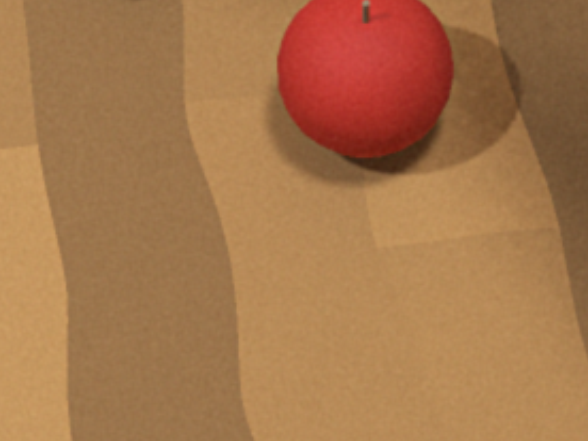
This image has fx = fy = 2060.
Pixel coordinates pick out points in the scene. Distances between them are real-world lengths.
| Distance (the point at column 220, row 239, the point at column 365, row 7) | 99 millimeters |
| depth at the point at column 220, row 239 | 730 millimeters |
| the point at column 324, row 143 camera depth | 725 millimeters |
| range to the point at column 382, row 280 | 721 millimeters |
